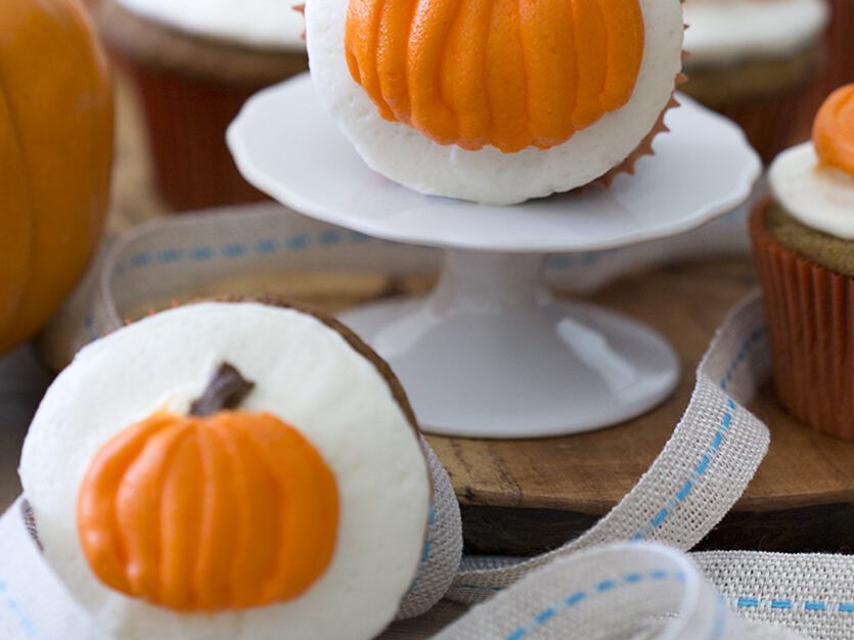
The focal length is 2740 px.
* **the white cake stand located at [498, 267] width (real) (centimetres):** 9.1
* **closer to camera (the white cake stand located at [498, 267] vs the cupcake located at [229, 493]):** cupcake
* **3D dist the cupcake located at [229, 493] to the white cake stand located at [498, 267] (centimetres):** 12.2
